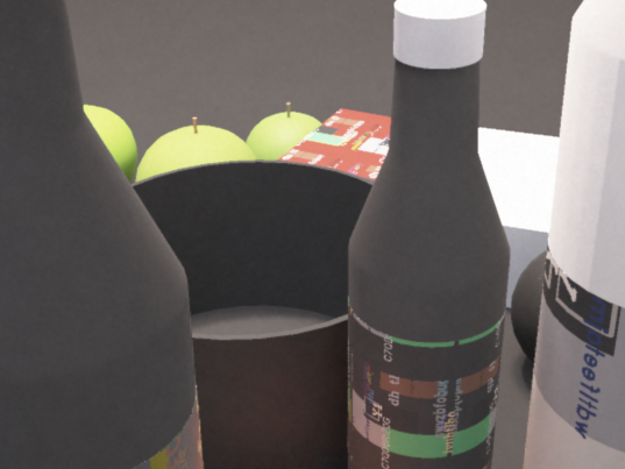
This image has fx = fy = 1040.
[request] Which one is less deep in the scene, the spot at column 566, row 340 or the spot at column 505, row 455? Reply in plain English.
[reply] The spot at column 566, row 340 is nearer.
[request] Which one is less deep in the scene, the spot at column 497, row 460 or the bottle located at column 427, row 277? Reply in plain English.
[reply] The bottle located at column 427, row 277 is nearer.
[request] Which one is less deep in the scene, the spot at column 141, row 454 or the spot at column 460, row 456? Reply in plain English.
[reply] The spot at column 141, row 454 is nearer.
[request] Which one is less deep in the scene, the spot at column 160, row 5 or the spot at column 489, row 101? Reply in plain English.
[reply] The spot at column 489, row 101 is nearer.
